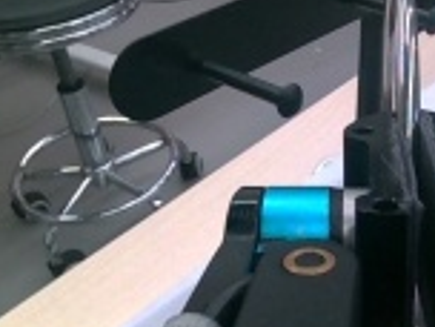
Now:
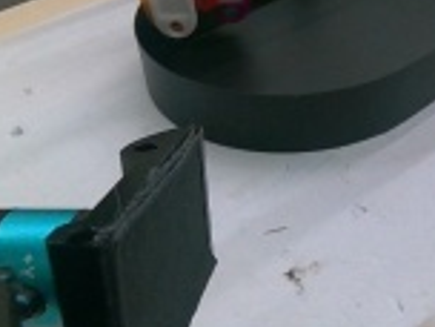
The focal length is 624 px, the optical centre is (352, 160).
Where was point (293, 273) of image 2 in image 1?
out of view
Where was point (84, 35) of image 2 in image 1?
out of view
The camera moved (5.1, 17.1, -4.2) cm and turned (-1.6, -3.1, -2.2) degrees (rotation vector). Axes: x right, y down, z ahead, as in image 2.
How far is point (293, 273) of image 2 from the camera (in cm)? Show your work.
Same point in image 1: out of view, so can't triangulate
Estimated depth ≈ 21.7 cm
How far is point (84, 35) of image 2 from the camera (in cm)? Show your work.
Same point in image 1: out of view, so can't triangulate
Estimated depth ≈ 34.7 cm
